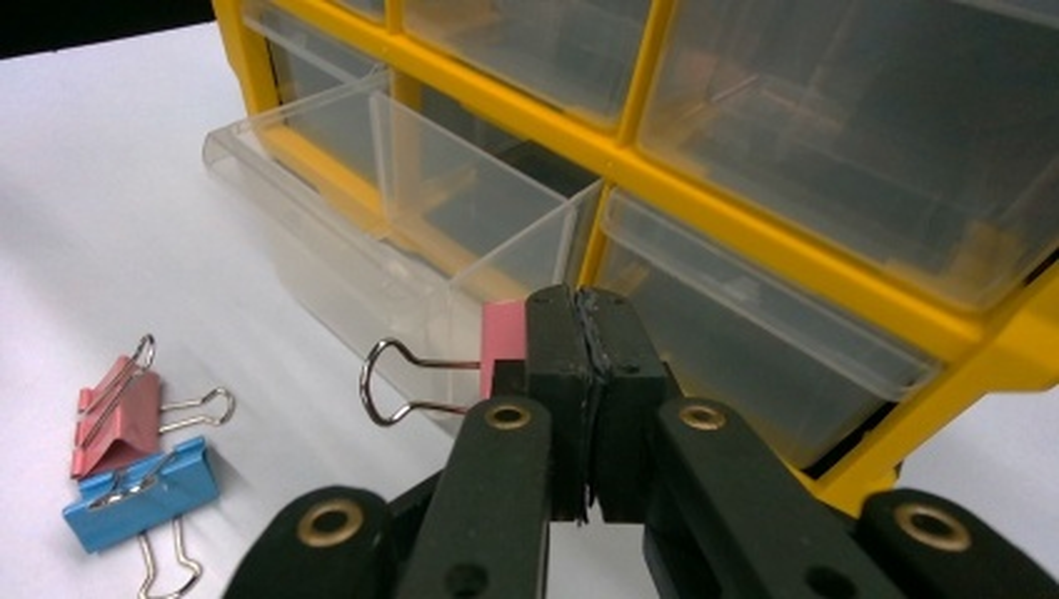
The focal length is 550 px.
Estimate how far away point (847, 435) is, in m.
0.192
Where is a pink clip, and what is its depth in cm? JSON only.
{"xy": [500, 313], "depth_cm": 11.1}
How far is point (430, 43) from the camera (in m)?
0.229
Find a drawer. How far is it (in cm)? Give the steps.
Location: (763, 348)
Opposite edges: (599, 269), (869, 415)
Apparent span = √((869 − 599)² + (415 − 269)²) = 307 px
Actual span ≈ 11.1 cm
Depth = focal length × actual span ÷ apparent span = 550 × 11.1 ÷ 307 = 19.9 cm
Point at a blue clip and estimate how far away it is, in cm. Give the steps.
Location: (133, 497)
Opposite edges: (130, 467), (152, 526)
Apparent span = √((152 − 130)² + (526 − 467)²) = 63 px
Actual span ≈ 2.2 cm
Depth = focal length × actual span ÷ apparent span = 550 × 2.2 ÷ 63 = 19.2 cm
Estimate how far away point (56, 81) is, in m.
0.403
